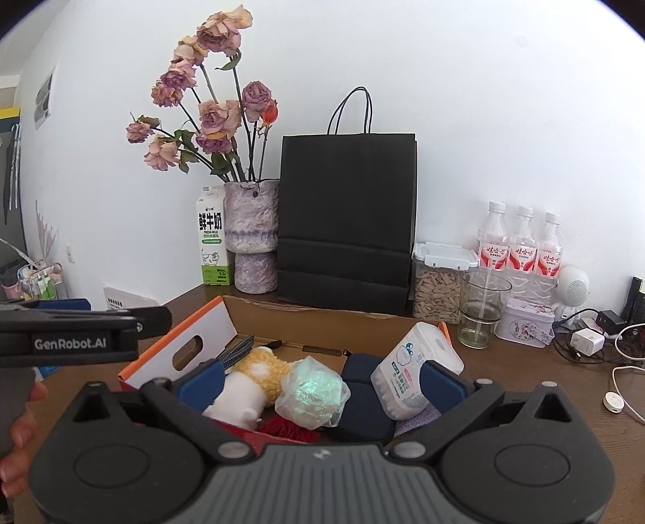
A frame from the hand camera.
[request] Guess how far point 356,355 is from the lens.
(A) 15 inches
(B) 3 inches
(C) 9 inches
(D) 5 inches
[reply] A
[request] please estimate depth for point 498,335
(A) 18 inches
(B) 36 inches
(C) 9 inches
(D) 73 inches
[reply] A
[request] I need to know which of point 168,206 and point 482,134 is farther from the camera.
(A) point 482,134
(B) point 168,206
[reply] B
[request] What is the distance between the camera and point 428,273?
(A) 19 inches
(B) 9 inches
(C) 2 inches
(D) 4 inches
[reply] A
